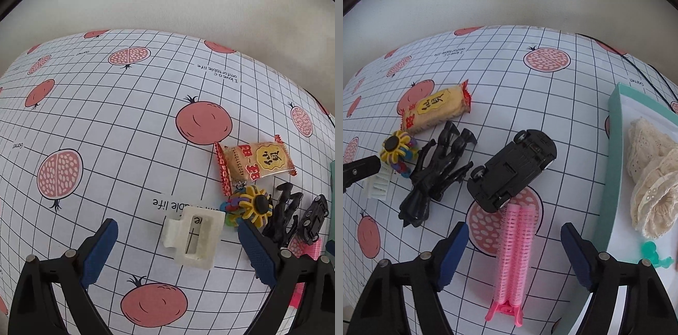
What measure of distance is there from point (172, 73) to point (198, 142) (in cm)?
11.9

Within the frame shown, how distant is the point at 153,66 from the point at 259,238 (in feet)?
0.820

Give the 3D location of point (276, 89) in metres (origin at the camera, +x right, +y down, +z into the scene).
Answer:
(0.198, -0.151, 0.217)

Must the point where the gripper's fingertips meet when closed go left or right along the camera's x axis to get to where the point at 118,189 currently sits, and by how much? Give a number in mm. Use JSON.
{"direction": "left", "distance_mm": 57}

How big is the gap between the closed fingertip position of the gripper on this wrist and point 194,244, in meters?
0.038

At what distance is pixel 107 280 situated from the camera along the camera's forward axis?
123mm

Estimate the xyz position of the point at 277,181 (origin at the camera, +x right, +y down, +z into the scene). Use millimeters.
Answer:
(138, 16, 163)

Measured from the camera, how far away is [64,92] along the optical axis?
19.0 cm

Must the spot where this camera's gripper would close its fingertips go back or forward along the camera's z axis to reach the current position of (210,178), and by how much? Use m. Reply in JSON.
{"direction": "forward", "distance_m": 0.033}

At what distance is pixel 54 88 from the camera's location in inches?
7.66

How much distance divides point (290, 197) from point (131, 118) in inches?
8.36

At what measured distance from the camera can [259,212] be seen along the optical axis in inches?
4.36

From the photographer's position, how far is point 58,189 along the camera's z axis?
0.486 ft

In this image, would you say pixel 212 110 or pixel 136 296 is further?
pixel 212 110

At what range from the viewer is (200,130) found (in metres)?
0.177

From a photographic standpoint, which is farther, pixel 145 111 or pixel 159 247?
pixel 145 111

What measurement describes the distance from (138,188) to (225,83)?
0.637 ft

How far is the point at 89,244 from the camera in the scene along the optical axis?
7.4cm

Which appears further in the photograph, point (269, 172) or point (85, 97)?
point (85, 97)

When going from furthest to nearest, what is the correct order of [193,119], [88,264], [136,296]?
[193,119]
[136,296]
[88,264]

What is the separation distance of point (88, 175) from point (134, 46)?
244mm

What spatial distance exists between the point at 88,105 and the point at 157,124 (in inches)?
3.94

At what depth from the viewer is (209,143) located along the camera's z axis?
0.566ft

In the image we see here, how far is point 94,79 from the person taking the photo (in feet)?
0.648

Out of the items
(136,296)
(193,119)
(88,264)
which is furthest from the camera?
(193,119)

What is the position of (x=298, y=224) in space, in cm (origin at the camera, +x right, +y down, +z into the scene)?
(17.3, 7.3, 14.6)

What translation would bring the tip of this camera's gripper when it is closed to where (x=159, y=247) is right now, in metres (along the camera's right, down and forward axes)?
(-0.016, 0.034, 0.010)
